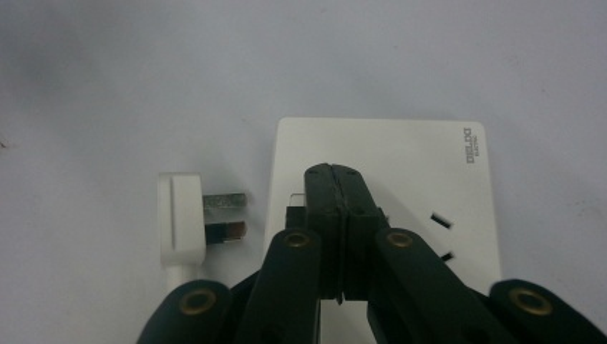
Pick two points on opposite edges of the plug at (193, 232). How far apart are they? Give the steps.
Real size ≈ 3.3 cm
Endpoints: (159, 232), (245, 232)
Apparent size = 245 − 159 = 86 px
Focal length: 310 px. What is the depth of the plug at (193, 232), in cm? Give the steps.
Depth = focal length × real size / apparent size = 310 × 3.3 / 86 = 11.9 cm
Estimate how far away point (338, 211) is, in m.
0.074
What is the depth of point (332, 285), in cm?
7.5
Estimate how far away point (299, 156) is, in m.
0.126
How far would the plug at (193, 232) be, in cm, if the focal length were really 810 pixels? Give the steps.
Depth = focal length × real size / apparent size = 810 × 3.3 / 86 = 31.1 cm
